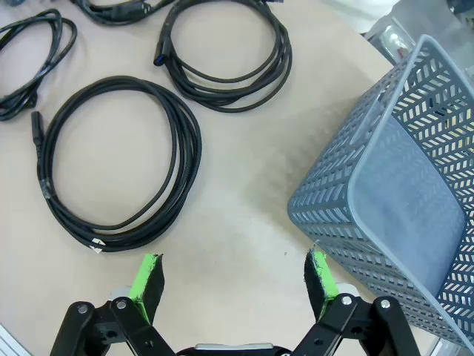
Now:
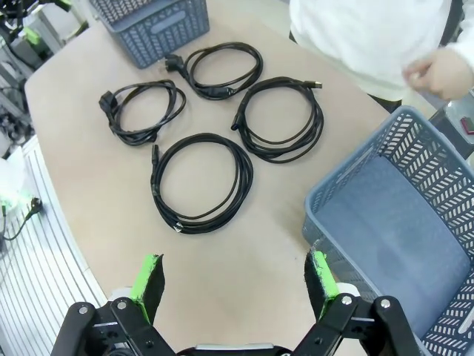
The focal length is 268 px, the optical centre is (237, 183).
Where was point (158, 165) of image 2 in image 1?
[43, 145]
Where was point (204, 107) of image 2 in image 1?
[105, 38]
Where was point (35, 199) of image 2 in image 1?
out of view
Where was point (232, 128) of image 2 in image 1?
[156, 63]
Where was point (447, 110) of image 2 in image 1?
[382, 39]
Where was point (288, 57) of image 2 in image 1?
out of view
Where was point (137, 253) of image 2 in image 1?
[50, 294]
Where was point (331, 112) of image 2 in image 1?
[297, 34]
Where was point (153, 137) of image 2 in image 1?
[32, 99]
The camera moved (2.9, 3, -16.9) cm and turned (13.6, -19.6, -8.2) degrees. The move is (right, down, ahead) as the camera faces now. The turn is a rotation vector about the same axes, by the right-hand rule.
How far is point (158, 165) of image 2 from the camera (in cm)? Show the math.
Same point in image 1: (43, 145)
Lens distortion: too large to triangulate
Estimated depth ~ 43.8 cm
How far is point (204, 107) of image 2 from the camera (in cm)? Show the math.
Same point in image 1: (105, 38)
Lens distortion: too large to triangulate
Estimated depth ~ 48.9 cm
